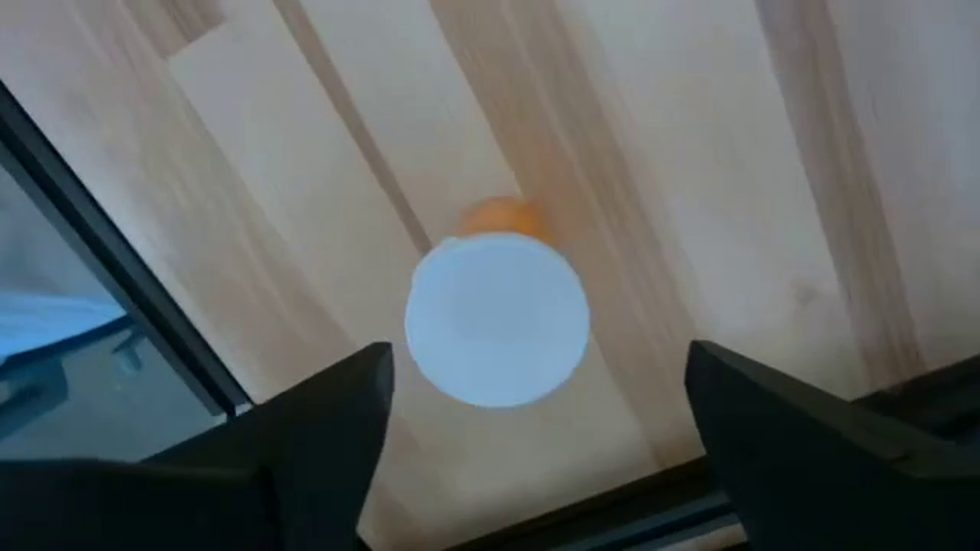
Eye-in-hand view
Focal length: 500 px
Judging by the image, how wide do you think the white cap at (498,323) is?

Probably around 44 mm.

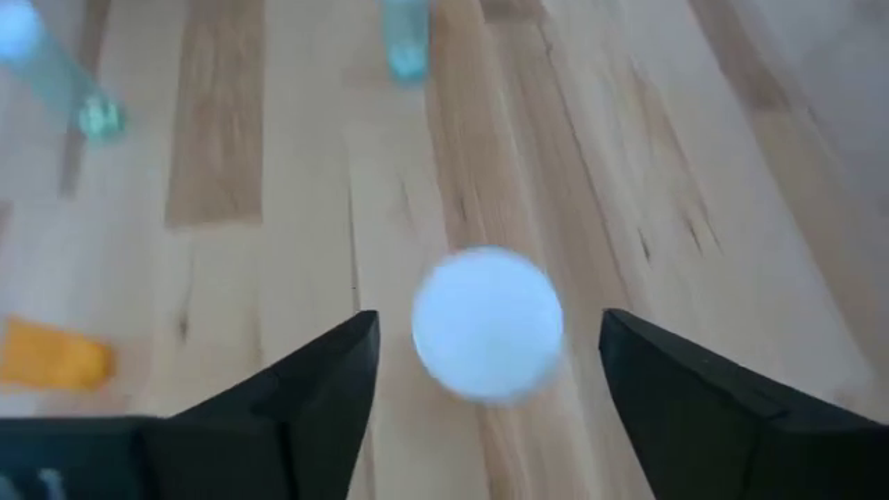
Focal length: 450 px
Judging by the image, how wide do you think the cap at (488,321) is?

Probably around 44 mm.

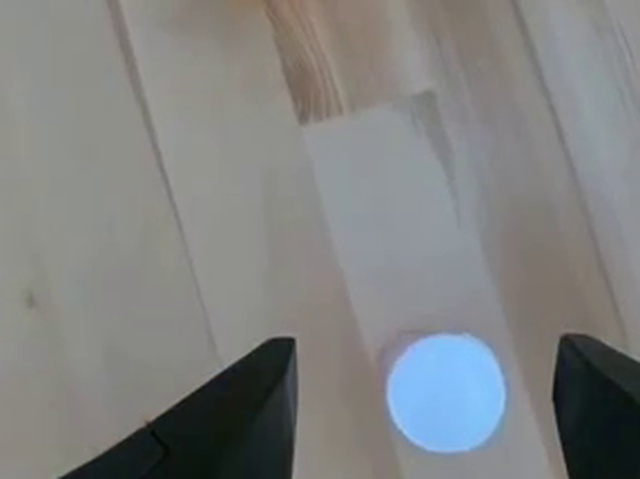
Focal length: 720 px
Judging by the image, how wide do you think the small white-capped bottle at (444,393) is?

Probably around 27 mm.

